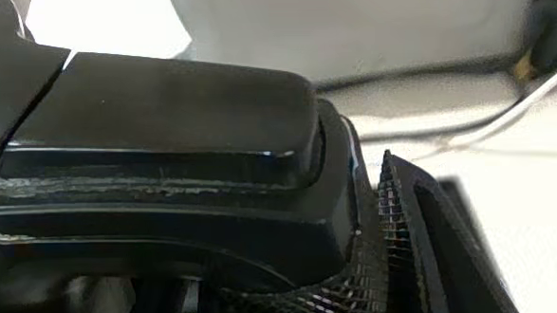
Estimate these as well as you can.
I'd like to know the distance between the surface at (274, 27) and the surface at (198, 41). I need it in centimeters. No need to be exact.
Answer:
About 7 centimeters.
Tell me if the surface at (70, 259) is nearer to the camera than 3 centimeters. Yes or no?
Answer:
No.
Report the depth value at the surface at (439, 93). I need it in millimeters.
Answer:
About 641 millimeters.
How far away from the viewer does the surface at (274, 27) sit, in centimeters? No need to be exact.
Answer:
About 58 centimeters.
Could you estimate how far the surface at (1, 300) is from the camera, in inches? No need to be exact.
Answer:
About 4 inches.
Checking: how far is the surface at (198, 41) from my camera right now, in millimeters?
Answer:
About 568 millimeters.
